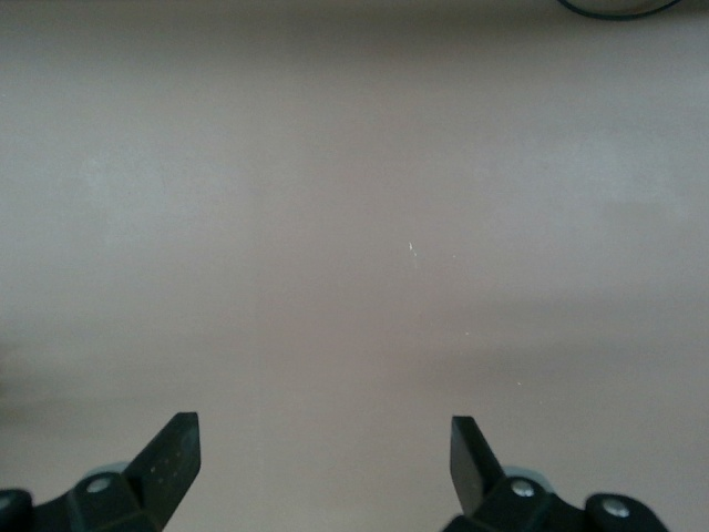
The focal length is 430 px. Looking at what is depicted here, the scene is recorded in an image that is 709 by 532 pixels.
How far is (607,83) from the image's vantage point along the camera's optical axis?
0.546 meters

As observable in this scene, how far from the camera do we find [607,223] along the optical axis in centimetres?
56.4

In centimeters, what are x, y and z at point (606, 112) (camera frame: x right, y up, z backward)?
(32.2, 20.1, -54.9)

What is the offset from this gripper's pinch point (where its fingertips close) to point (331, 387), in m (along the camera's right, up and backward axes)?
(-0.023, -0.100, -0.409)

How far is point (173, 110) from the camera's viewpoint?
532 mm

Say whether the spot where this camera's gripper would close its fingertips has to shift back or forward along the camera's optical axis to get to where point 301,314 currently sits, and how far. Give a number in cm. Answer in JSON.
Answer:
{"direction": "forward", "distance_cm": 39.8}

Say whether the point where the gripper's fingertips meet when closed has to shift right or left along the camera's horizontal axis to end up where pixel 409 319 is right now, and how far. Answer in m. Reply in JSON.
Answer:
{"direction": "right", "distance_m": 0.080}

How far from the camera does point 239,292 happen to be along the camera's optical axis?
0.557 m

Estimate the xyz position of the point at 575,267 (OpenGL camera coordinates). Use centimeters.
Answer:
(29.1, 0.0, -56.8)

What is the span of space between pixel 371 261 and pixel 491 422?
277mm

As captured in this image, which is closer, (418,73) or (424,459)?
(418,73)

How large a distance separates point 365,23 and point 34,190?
46.4cm

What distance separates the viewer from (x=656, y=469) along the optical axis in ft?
1.964

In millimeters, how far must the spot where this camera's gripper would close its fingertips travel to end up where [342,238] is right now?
402

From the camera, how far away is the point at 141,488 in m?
0.113

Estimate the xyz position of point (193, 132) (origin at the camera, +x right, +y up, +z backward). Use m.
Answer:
(-0.206, 0.170, -0.535)

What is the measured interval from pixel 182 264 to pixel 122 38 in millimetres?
286

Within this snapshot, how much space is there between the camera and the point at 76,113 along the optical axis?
1.733 feet

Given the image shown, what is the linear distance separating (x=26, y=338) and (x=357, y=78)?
21.39 inches

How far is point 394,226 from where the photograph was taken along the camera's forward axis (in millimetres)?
555

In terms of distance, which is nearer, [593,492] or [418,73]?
[418,73]

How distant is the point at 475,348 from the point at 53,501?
1.723 ft

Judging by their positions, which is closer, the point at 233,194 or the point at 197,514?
the point at 233,194

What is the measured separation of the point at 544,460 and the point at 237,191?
55.3cm

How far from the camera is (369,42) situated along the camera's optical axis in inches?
20.91
